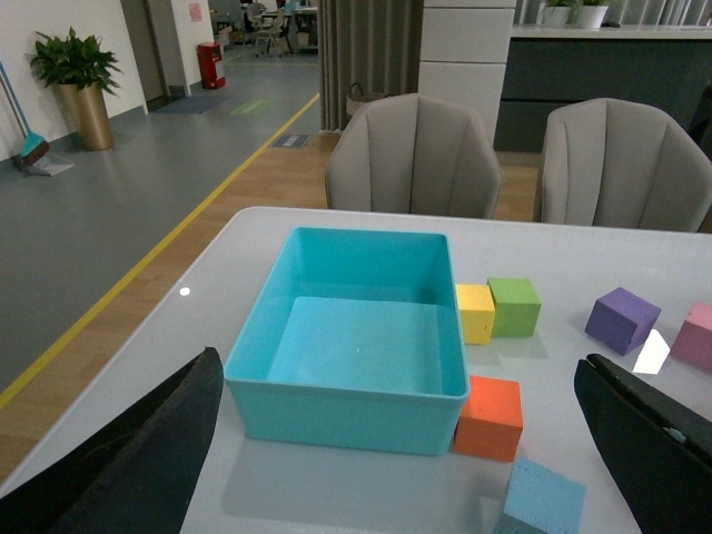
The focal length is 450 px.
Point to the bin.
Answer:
(346, 389)

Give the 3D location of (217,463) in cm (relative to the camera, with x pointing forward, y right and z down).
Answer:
(45.4, -14.2, 19.6)

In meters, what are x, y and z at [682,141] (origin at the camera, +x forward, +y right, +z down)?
(0.971, 0.723, -0.290)

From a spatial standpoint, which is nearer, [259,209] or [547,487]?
[547,487]

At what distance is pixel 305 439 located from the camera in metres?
0.461

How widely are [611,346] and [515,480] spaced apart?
1.030 ft

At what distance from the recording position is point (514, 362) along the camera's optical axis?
22.57 inches

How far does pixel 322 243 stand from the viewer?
674mm

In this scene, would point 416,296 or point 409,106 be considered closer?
point 416,296

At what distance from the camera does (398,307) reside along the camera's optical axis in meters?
0.667

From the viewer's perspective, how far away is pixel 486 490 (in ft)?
1.399

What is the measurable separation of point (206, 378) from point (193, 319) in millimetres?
607

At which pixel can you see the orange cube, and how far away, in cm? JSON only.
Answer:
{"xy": [490, 415], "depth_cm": 42.5}

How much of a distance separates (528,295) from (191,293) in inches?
20.16

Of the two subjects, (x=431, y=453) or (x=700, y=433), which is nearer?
(x=700, y=433)

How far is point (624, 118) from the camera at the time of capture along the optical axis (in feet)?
3.263

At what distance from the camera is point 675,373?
21.93 inches

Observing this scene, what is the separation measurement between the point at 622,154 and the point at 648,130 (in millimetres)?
70

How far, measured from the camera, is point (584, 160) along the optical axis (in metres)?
1.010
